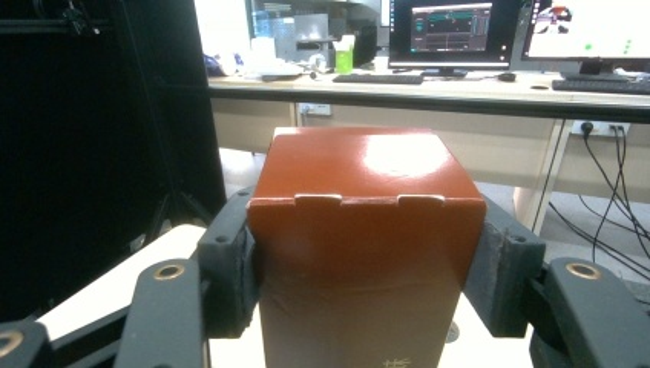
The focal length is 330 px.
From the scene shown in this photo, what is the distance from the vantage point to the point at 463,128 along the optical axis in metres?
1.455

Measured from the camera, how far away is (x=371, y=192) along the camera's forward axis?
7.7 centimetres

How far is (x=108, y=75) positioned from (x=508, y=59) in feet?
5.725

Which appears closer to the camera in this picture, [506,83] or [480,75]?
[506,83]

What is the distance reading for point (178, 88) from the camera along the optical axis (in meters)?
1.319

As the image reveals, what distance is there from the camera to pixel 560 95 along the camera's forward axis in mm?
1128

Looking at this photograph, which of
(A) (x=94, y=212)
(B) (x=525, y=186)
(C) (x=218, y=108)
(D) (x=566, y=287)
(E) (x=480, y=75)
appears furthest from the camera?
(C) (x=218, y=108)

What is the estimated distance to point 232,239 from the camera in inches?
2.79

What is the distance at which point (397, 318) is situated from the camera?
0.092 meters

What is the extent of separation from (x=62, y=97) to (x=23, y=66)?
0.130 m

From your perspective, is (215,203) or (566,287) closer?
(566,287)

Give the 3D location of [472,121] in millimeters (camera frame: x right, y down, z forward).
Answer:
(639, -277, 1427)

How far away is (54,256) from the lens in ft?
3.977

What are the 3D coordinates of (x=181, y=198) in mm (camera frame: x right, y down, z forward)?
(-674, 58, 1570)

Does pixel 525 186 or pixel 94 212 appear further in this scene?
pixel 525 186

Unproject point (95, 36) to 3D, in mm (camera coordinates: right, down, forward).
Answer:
(-832, -548, 1202)

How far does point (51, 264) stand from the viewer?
1.207 metres

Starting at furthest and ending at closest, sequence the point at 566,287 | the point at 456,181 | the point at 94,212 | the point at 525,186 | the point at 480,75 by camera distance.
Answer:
the point at 480,75, the point at 525,186, the point at 94,212, the point at 456,181, the point at 566,287

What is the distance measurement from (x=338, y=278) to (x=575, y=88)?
5.197 ft

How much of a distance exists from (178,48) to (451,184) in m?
1.416

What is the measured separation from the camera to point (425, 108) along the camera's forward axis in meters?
1.040

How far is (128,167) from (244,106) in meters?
0.688

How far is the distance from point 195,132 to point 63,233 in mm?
611
